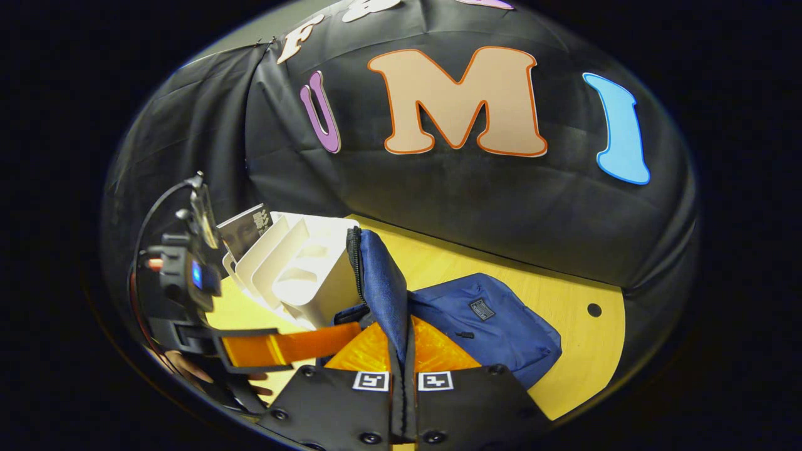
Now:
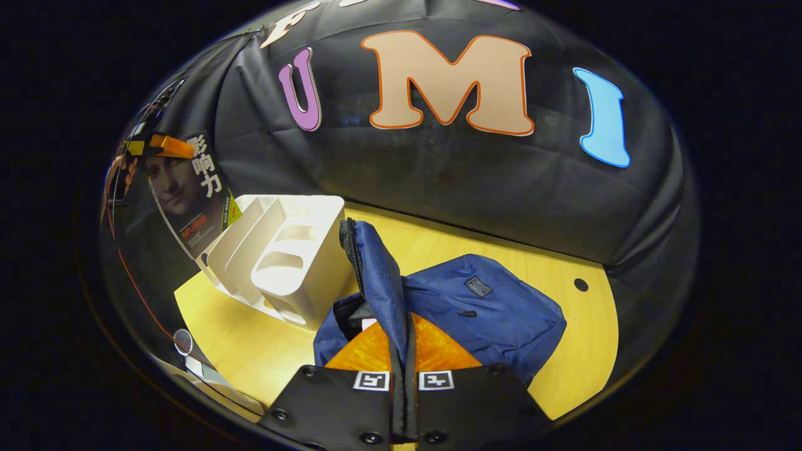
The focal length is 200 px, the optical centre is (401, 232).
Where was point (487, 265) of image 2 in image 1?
[496, 288]
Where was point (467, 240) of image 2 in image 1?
[483, 263]
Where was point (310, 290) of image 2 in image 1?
[322, 303]
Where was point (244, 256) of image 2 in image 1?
[267, 269]
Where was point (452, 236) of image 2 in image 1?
[469, 258]
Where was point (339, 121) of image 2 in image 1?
[358, 144]
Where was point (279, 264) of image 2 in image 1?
[297, 277]
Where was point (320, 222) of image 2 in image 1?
[336, 242]
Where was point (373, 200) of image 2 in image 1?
[395, 220]
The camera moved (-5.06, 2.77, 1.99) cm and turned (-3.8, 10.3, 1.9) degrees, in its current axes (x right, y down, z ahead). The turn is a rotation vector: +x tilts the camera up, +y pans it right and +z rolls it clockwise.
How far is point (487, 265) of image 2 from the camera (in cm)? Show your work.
In image 1: (496, 288)
Lens distortion: too large to triangulate
Depth ≈ 40.6 cm
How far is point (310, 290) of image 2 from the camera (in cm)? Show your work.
In image 1: (322, 303)
Lens distortion: too large to triangulate
Depth ≈ 25.5 cm
